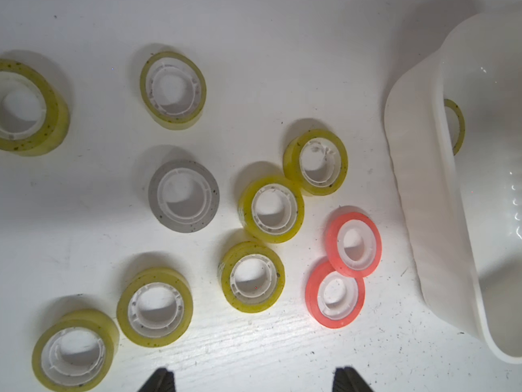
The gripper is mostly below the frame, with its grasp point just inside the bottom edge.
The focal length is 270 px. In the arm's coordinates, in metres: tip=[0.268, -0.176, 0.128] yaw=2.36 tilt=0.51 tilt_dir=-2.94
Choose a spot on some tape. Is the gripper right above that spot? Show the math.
Tape: pixel (1, 77)
Spot straight below the gripper: (211, 286)
Offset right in the image ≈ -0.120 m
Offset up in the image ≈ 0.126 m
Image right, in the arm's axes = (cos(yaw), sin(yaw)) = (cos(2.36), sin(2.36)) = (-0.710, 0.704)
Image up, in the arm's axes = (-sin(yaw), cos(yaw)) = (-0.704, -0.710)
Move = offset right × image right + offset up × image up = -0.120 × (-0.710, 0.704) + 0.126 × (-0.704, -0.710) = (-0.004, -0.174) m
Target = tip + move = (0.268, -0.176) + (-0.004, -0.174) = (0.264, -0.350) m
Distance to move = √((-0.004)² + (-0.174)²) = 0.174 m
Lined up (within 0.02 m)? 0.174 ≥ 0.02, so no
